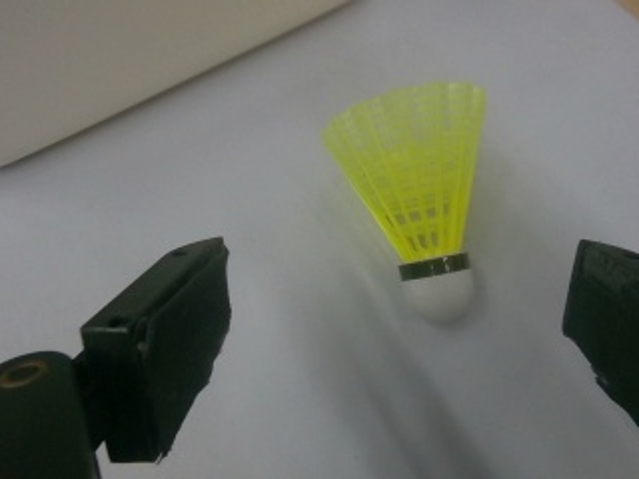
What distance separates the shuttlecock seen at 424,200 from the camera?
15.0 centimeters

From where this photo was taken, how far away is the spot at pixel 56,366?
6.6 centimeters

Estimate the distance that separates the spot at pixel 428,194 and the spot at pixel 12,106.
17.2 centimeters

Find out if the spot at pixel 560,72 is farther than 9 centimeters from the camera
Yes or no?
yes

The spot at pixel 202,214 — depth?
19.7 centimeters

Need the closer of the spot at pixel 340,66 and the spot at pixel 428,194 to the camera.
the spot at pixel 428,194

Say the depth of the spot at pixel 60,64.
18.1 centimeters

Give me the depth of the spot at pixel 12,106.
18.7 centimeters

